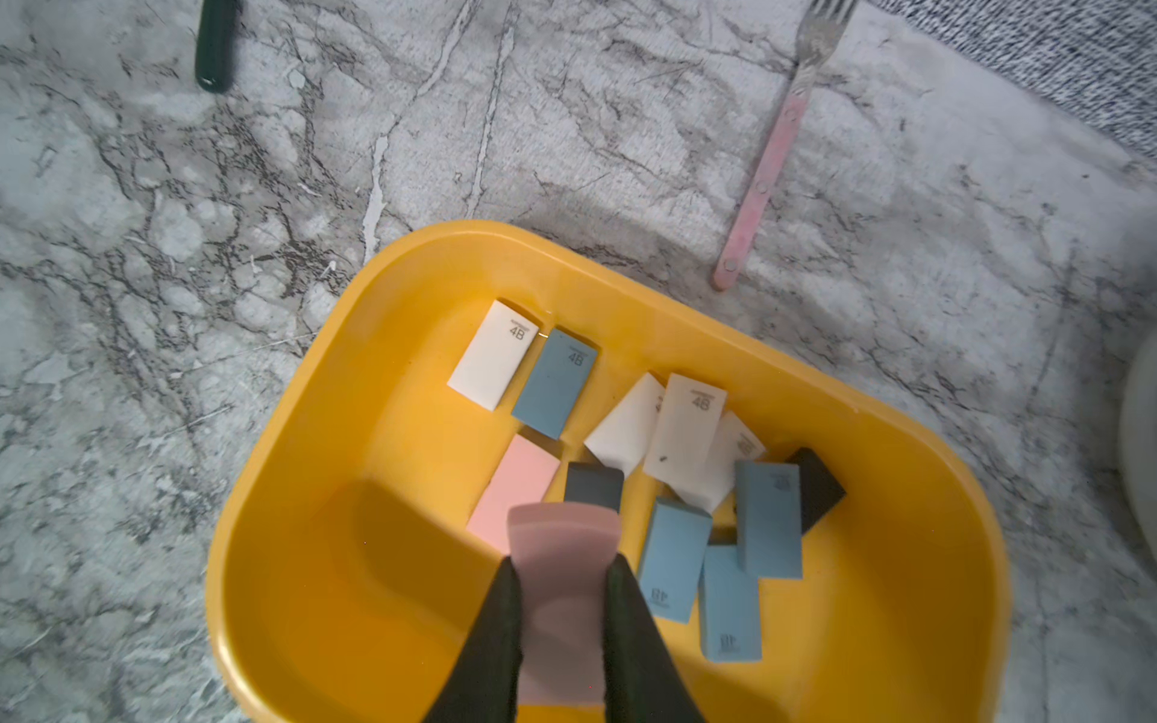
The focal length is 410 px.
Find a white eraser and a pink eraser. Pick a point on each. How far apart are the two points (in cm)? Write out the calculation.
White eraser: pixel (488, 365), depth ≈ 19.0 cm
Pink eraser: pixel (528, 465), depth ≈ 18.3 cm
Gap in the image plane ≈ 4.6 cm
Depth gap = 19.0 − 18.3 = 0.7 cm
Total distance = √(gap in the image plane² + depth gap²) = √(4.6² + 0.7²) = 4.7 cm
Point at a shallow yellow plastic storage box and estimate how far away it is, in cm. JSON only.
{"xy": [351, 570], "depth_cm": 17.4}
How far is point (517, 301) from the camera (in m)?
0.197
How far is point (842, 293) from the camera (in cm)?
22.2
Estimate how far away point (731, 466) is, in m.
0.186
